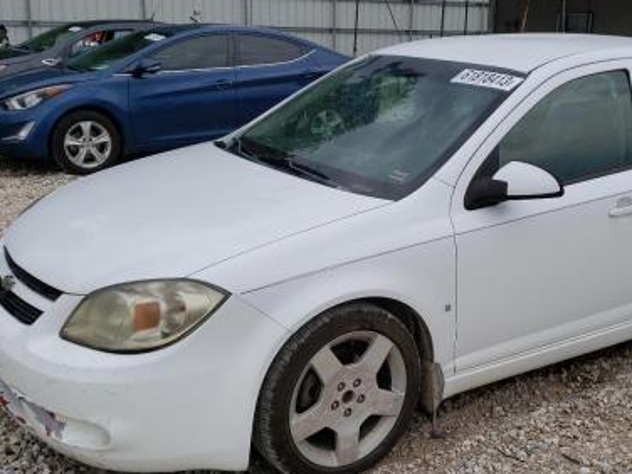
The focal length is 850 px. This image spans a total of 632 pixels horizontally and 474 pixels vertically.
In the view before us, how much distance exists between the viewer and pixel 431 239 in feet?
10.1

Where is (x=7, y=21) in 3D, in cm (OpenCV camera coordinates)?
(-665, -468, 1918)

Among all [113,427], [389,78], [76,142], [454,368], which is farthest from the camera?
[76,142]

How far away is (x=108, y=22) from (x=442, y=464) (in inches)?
386

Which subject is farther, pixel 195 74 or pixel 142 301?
pixel 195 74

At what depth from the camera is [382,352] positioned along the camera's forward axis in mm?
3086

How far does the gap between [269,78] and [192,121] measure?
37.5 inches

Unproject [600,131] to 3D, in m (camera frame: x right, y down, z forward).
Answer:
(1.25, -0.46, 3.64)

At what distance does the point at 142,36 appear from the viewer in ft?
30.0

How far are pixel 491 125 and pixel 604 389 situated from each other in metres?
1.43

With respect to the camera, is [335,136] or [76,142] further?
[76,142]

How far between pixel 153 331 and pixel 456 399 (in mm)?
1598

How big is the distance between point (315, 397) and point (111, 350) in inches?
28.5

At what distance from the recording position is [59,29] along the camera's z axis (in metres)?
12.4

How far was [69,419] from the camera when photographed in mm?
2808

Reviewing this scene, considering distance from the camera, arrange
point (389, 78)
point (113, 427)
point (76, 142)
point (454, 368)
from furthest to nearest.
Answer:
point (76, 142)
point (389, 78)
point (454, 368)
point (113, 427)

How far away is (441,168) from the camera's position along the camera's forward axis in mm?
3232

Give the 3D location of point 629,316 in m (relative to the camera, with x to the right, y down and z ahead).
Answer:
(1.43, 0.36, 3.77)

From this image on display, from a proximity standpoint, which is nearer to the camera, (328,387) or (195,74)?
(328,387)

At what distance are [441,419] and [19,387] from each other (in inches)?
66.8

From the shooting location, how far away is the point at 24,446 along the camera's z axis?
346 cm

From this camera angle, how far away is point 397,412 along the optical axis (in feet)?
10.5

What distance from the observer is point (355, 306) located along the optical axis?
299 cm
